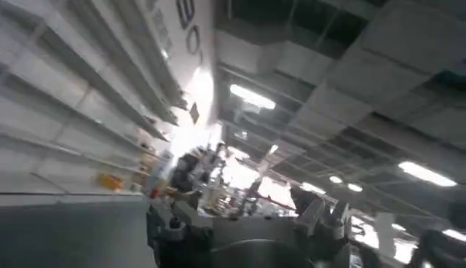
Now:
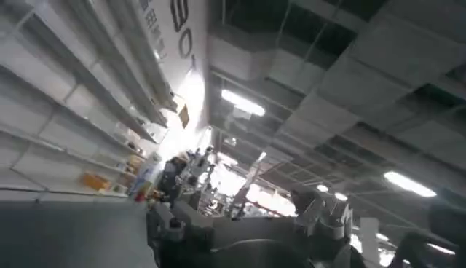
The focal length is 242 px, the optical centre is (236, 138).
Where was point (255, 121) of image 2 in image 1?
[265, 114]
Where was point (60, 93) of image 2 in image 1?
[74, 99]
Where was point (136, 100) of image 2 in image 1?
[146, 100]
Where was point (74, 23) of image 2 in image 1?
[83, 30]
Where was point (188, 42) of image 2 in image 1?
[196, 39]
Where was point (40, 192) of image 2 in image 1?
[61, 195]
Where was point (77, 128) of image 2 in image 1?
[91, 131]
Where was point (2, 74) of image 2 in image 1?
[19, 85]
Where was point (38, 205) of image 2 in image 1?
[59, 208]
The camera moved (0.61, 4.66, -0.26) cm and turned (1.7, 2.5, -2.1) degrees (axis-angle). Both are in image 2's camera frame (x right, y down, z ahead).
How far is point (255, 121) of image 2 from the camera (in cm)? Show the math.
In image 1: (265, 114)
Lens distortion: small
With the camera's turn undone = (265, 114) rotated by (-1.7, -2.5, 2.1) degrees = (255, 122)
Disparity in y = 122 - 121 = 1 px, too small to triangulate
Depth ≈ 791.3 cm
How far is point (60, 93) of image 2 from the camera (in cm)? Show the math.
In image 1: (74, 99)
Lens distortion: small
With the camera's turn undone = (74, 99) rotated by (-1.7, -2.5, 2.1) degrees = (61, 99)
Disparity in y = 99 - 93 = 6 px, too small to triangulate
Depth ≈ 200.3 cm
